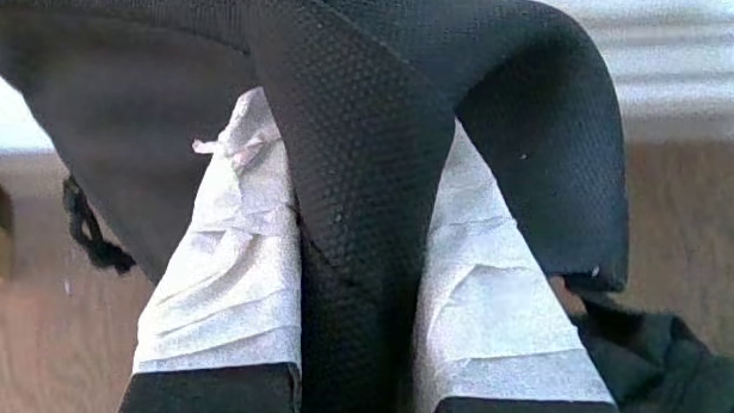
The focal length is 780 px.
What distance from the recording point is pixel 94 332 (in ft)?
2.237

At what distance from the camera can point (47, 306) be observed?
0.686 meters

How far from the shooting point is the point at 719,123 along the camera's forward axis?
2.546 ft

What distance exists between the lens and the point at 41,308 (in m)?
0.685

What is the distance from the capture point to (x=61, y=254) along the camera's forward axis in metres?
0.703

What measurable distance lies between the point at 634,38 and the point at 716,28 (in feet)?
0.263

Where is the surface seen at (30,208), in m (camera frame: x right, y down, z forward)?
(-0.325, 0.003, 0.718)

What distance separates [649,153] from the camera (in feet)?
2.590

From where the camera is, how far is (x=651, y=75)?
29.15 inches

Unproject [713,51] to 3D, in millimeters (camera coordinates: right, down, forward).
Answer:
(318, -145, 754)

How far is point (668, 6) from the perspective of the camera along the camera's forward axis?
0.769m
